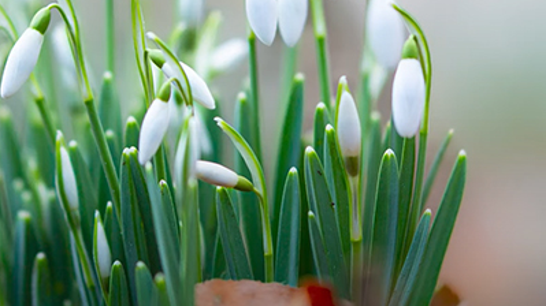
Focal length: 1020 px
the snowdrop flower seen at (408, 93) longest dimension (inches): 0.8
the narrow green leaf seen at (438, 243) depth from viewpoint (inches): 9.1
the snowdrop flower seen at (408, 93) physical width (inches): 0.3
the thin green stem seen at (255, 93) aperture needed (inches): 0.1
